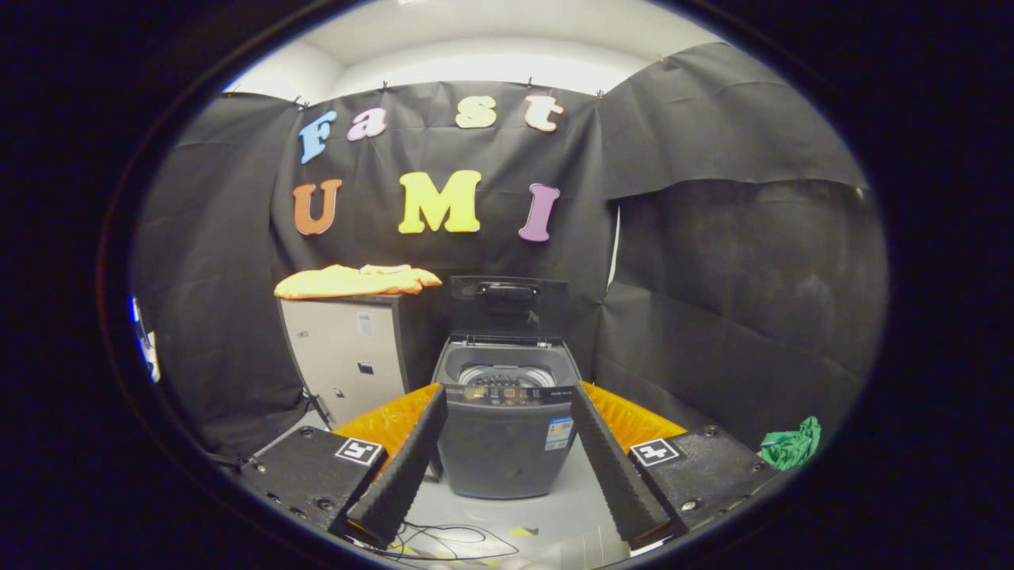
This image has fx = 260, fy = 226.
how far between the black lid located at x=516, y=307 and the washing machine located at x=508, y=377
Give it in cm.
Roughly 26.1 cm.
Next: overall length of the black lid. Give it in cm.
I'd say 37.2 cm.
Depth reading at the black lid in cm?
I'd say 81.4 cm.
